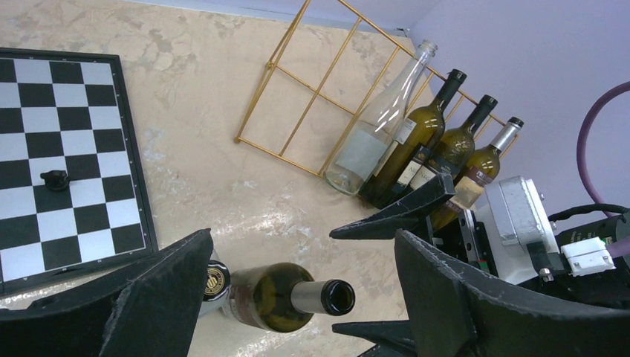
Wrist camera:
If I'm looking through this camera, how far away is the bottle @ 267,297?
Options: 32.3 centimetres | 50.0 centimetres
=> 32.3 centimetres
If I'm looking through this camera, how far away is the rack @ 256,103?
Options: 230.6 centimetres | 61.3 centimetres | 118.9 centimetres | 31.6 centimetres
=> 61.3 centimetres
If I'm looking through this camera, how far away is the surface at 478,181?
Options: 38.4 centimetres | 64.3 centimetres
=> 64.3 centimetres
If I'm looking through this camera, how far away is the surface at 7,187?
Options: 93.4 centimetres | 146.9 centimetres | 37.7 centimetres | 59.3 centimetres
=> 37.7 centimetres
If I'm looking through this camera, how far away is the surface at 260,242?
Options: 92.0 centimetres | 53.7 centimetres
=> 53.7 centimetres
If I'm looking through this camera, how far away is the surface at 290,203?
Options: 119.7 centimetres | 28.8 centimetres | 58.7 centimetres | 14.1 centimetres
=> 58.7 centimetres
